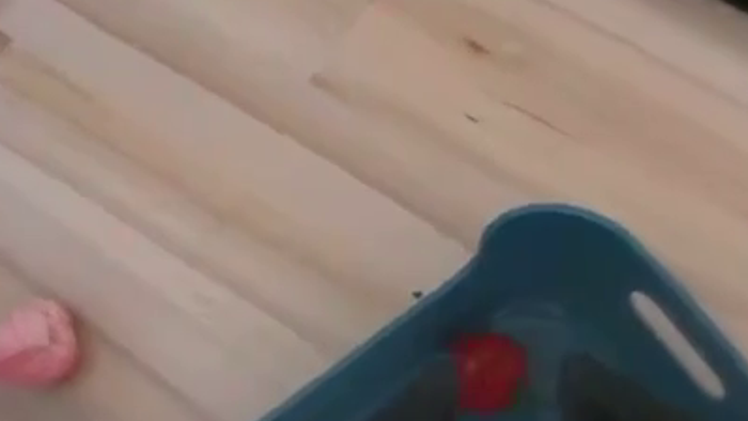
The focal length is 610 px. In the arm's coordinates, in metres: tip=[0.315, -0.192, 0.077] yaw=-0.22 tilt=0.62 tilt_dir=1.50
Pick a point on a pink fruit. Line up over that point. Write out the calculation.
Pink fruit: at (31, 341)
Spot straight below the gripper: (521, 395)
Gap right in the image ≈ -0.161 m
Gap up in the image ≈ 0.017 m
Image right, in the arm's axes = (cos(yaw), sin(yaw)) = (cos(-0.22), sin(-0.22)) = (0.976, -0.218)
Image up, in the arm's axes = (-sin(yaw), cos(yaw)) = (0.218, 0.976)
Move = gap right * image right + gap up * image up = -0.161 * (0.976, -0.218) + 0.017 * (0.218, 0.976) = (-0.153, 0.052) m
New position = tip + move = (0.315, -0.192) + (-0.153, 0.052) = (0.162, -0.140) m
Length of the move = sqrt((-0.153)^2 + 0.052^2) = 0.162 m
Already lined up (within 0.02 m)? 0.162 >= 0.02, so no
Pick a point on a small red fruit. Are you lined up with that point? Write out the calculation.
Small red fruit: at (489, 373)
Spot straight below the gripper: (521, 395)
Gap right in the image ≈ -0.009 m
Gap up in the image ≈ 0.006 m
Image right, in the arm's axes = (cos(yaw), sin(yaw)) = (cos(-0.22), sin(-0.22)) = (0.976, -0.218)
Image up, in the arm's axes = (-sin(yaw), cos(yaw)) = (0.218, 0.976)
Move = gap right * image right + gap up * image up = -0.009 * (0.976, -0.218) + 0.006 * (0.218, 0.976) = (-0.007, 0.008) m
New position = tip + move = (0.315, -0.192) + (-0.007, 0.008) = (0.308, -0.184) m
Length of the move = sqrt((-0.007)^2 + 0.008^2) = 0.011 m
Lined up (within 0.02 m)? 0.011 < 0.02, so yes
